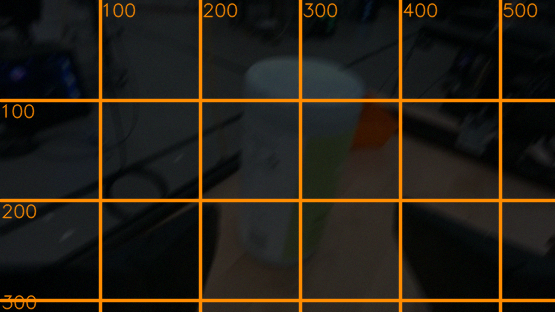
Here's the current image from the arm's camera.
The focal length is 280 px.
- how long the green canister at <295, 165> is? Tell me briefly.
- The length of the green canister at <295, 165> is about 228 millimeters.
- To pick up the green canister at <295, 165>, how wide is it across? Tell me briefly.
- The width across the green canister at <295, 165> works out to 96 millimeters.
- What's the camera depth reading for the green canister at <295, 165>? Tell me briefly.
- Measured from the camera, the green canister at <295, 165> is 239 millimeters away.
